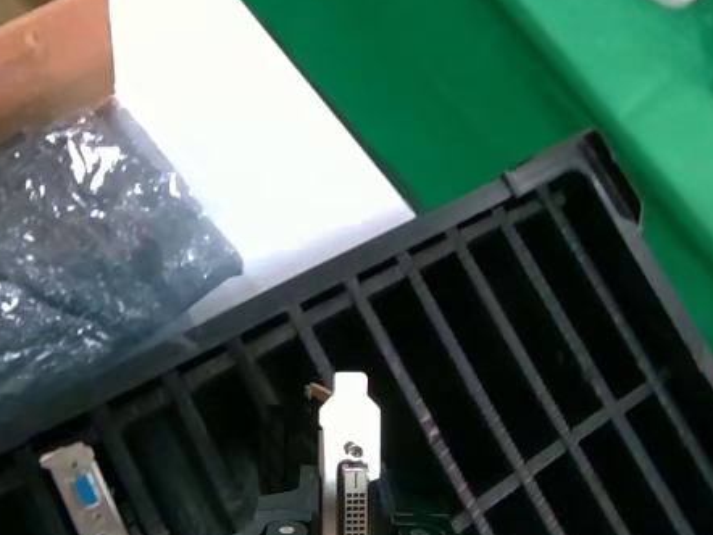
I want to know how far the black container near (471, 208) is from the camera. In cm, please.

The black container near (471, 208) has a depth from the camera of 38.9cm.

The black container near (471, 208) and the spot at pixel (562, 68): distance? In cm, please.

Measured point to point, the black container near (471, 208) and the spot at pixel (562, 68) are 38.0cm apart.

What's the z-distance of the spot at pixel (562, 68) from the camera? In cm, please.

The camera is separated from the spot at pixel (562, 68) by 68.8cm.

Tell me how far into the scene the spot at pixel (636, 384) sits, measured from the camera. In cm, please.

The distance between the lens and the spot at pixel (636, 384) is 42.1cm.

